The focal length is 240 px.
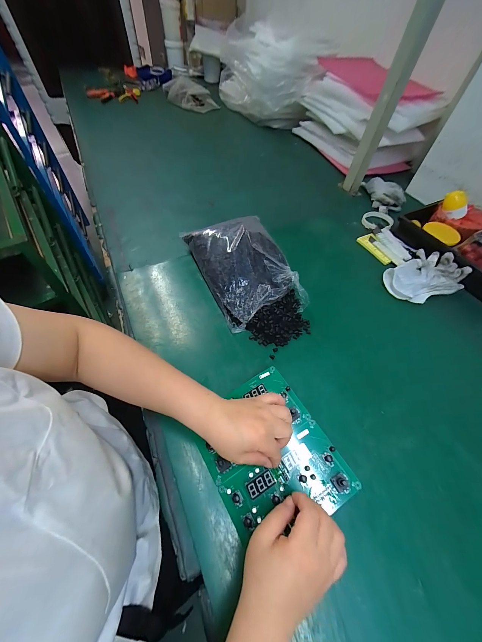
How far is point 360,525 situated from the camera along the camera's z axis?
31.9 cm

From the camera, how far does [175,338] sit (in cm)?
47.3

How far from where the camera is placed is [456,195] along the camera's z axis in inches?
26.15

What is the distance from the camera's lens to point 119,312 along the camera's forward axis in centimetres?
50.9

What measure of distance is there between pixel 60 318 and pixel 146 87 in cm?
175.3

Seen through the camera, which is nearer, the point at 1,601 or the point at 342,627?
the point at 1,601

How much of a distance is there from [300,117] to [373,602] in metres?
1.533

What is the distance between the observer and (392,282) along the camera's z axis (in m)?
0.576

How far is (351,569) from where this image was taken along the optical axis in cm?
29.8

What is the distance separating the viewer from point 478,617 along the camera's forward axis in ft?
0.931

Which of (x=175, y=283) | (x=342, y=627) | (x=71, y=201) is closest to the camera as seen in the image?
(x=342, y=627)

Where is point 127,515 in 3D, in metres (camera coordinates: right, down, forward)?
(-0.113, 0.194, 0.243)

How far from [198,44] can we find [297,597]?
2.298 meters

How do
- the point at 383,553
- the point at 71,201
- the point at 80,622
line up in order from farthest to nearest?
the point at 71,201 → the point at 383,553 → the point at 80,622

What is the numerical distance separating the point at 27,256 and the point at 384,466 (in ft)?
2.352

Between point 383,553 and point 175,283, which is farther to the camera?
point 175,283

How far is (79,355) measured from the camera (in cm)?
30.8

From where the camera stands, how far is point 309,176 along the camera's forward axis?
0.802 metres

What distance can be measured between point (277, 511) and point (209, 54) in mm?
2260

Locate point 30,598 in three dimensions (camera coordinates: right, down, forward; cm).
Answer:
(-13.2, 17.4, 15.2)

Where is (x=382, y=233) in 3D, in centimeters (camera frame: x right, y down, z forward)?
(39.9, -24.6, 68.3)

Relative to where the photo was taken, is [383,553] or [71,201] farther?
[71,201]

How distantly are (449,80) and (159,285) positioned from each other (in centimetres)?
117.8
